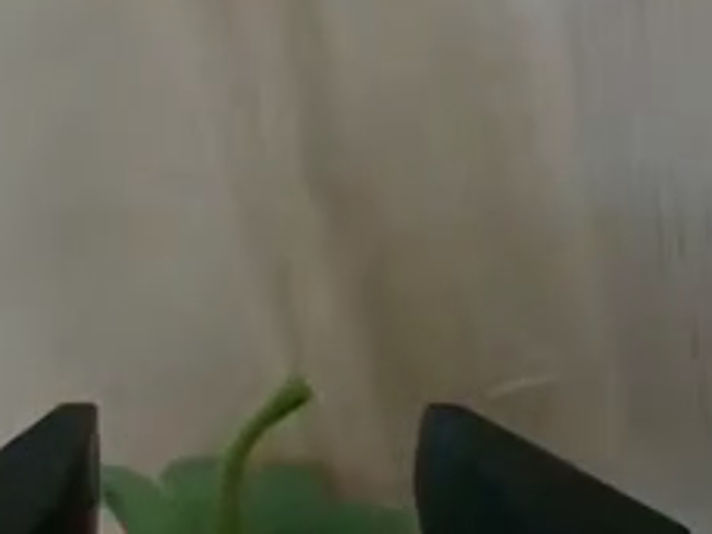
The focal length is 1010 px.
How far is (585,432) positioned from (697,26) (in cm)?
4.9

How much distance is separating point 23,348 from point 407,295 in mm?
51

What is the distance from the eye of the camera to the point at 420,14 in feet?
0.402

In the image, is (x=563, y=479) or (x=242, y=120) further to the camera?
(x=242, y=120)

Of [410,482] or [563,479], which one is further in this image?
[410,482]

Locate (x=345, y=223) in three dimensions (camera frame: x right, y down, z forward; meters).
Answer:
(-0.002, -0.005, 0.127)

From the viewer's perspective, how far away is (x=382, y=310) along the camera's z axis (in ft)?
0.420

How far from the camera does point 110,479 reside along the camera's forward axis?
0.131 metres

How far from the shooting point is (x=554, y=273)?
0.126 meters

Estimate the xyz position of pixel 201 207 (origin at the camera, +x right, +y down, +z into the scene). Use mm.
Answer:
(-20, -8, 127)

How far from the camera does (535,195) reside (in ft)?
0.410

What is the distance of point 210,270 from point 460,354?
0.033 metres

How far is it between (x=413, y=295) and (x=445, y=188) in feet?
0.044

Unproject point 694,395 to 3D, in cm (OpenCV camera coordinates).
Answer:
(3.9, 1.5, 12.8)

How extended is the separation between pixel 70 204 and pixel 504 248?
0.055 m

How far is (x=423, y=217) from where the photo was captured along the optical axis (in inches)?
4.96

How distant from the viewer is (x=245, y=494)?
12.9 centimetres

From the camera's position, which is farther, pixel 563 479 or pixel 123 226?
pixel 123 226

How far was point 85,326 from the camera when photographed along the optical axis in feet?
0.429

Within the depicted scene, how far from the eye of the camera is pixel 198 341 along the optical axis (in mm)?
130
